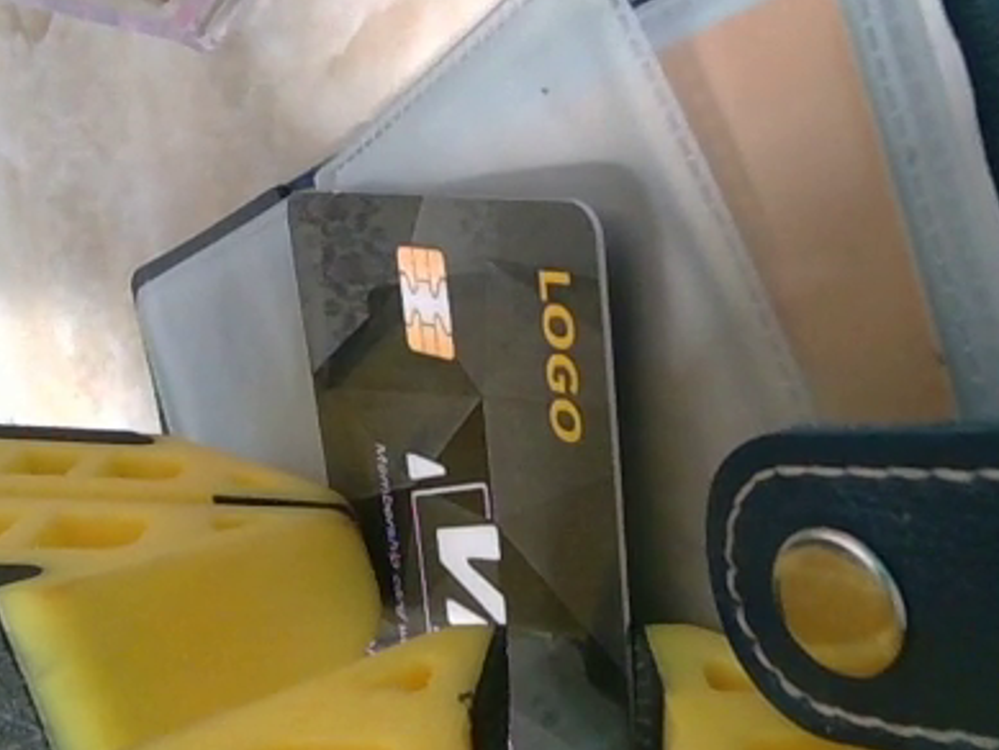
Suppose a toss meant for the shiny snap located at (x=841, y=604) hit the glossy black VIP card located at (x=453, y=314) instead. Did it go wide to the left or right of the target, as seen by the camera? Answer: left
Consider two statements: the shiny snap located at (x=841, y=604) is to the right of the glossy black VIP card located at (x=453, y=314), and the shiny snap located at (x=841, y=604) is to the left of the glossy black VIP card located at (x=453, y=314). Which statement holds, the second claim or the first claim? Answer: the first claim
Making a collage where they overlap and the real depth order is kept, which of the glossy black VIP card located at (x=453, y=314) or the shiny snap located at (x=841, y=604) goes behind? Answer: the glossy black VIP card
